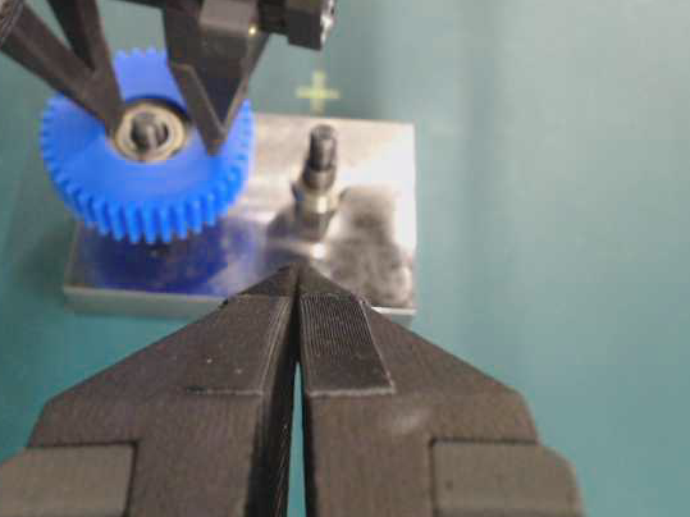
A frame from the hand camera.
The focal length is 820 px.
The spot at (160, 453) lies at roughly 79 mm from the camera.
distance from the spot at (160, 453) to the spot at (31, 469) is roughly 12 mm
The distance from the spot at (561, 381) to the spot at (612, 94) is 170 mm.
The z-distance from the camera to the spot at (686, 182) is 419 mm.
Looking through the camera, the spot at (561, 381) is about 362 mm away.
